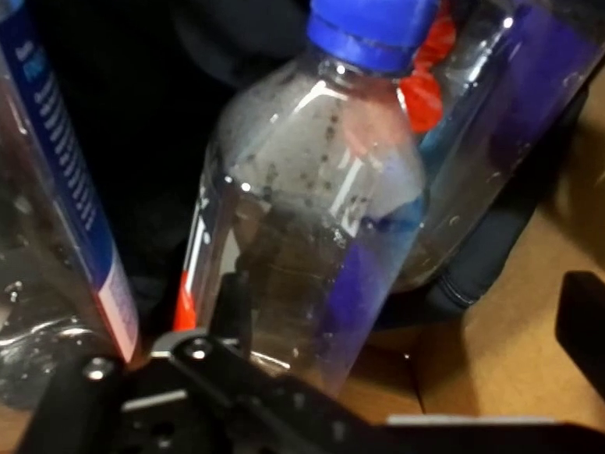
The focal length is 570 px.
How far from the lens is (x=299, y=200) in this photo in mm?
153

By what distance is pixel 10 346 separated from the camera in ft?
0.541

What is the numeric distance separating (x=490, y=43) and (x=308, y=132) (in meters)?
0.081

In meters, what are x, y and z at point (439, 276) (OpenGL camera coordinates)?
(0.064, -0.023, -0.267)

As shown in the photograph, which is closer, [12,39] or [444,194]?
[12,39]

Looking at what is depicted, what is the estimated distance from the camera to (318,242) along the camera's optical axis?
0.159m

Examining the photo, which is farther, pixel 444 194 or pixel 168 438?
pixel 444 194

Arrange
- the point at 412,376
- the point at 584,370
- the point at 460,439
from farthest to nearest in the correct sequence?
the point at 412,376 > the point at 584,370 > the point at 460,439

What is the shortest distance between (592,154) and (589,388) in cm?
9.2

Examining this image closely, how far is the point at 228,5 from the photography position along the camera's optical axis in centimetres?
16.2

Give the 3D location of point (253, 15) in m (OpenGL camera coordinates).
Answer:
(-0.014, 0.060, -0.164)

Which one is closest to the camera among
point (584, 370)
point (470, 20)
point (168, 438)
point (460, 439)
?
point (460, 439)

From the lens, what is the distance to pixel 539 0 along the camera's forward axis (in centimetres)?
18.8

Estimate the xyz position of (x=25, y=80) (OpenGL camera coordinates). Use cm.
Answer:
(-6.6, 3.5, -13.7)

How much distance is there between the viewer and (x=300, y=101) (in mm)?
152

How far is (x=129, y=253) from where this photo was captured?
0.206 m

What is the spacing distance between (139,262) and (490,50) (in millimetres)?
142

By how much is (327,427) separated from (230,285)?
0.066m

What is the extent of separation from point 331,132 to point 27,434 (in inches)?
3.88

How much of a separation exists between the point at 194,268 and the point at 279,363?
0.045m

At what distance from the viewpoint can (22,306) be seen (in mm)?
161

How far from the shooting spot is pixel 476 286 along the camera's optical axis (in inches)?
10.71

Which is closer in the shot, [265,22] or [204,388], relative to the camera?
[204,388]
